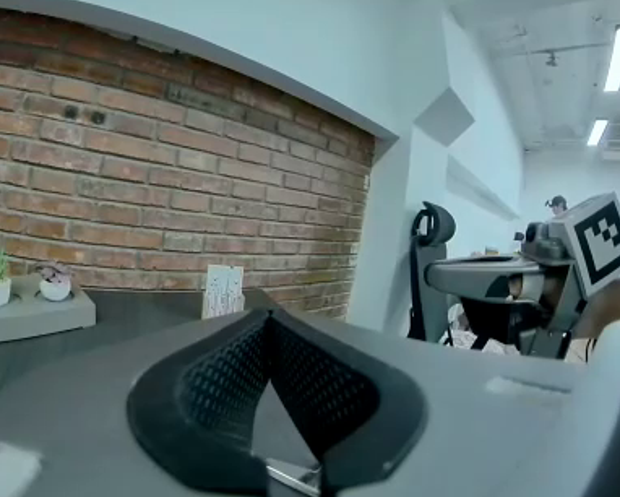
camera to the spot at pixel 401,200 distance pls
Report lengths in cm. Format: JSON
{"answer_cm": 99.5}
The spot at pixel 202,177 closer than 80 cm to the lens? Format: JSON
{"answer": true}
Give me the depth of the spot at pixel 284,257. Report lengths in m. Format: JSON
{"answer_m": 0.884}
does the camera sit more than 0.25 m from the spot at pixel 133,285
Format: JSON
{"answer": true}
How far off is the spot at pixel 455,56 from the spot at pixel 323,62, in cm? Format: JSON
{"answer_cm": 68.6}
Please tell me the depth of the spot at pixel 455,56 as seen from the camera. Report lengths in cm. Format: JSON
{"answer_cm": 81.5}
